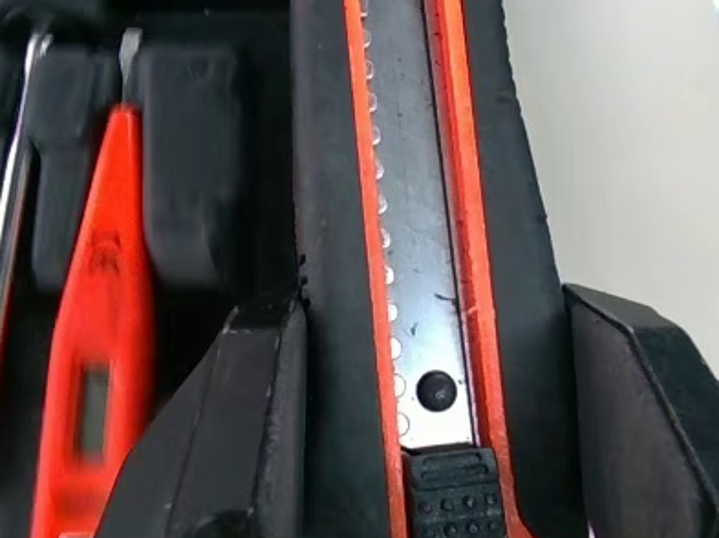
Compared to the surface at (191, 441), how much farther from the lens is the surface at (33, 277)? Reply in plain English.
Close to 7.1 cm.
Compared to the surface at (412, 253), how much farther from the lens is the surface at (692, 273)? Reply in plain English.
Close to 4.5 cm.
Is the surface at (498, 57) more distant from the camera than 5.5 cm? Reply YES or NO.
YES
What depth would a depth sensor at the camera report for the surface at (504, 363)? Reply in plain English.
It's about 9.5 cm away.
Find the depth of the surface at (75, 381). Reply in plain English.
The surface at (75, 381) sits about 12.6 cm away.
